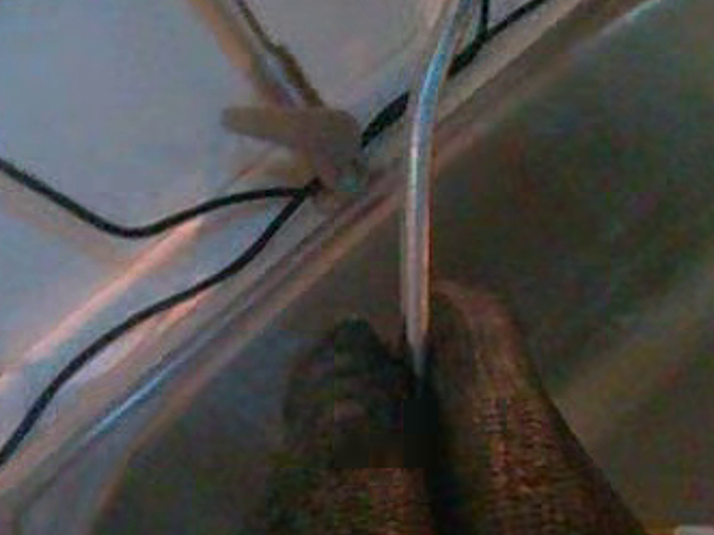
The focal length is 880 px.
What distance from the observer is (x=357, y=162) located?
19.06 inches

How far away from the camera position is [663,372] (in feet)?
1.627

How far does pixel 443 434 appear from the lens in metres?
0.072

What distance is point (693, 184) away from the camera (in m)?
0.507

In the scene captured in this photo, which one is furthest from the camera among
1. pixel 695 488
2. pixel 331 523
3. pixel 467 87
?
pixel 467 87

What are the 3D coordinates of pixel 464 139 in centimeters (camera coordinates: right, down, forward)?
(5.8, -6.8, 47.5)

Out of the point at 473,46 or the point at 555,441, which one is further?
the point at 473,46

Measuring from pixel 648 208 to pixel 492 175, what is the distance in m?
0.100

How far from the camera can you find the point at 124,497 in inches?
14.78

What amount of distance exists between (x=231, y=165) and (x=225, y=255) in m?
0.053

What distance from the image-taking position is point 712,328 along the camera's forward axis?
50.3 centimetres

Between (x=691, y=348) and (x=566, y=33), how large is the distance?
194mm

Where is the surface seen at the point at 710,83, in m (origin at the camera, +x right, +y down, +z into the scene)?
(0.194, -0.101, 0.487)

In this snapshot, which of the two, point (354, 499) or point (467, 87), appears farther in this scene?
point (467, 87)

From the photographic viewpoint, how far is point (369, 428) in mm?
72

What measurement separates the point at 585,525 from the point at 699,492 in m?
0.406

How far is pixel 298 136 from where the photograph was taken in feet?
1.453

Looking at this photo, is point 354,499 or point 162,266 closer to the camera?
point 354,499

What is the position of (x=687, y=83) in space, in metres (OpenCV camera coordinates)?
(0.182, -0.101, 0.489)

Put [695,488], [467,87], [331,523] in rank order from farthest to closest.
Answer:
[467,87] > [695,488] > [331,523]

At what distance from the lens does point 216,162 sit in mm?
505

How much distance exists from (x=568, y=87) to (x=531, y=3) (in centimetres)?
12.0
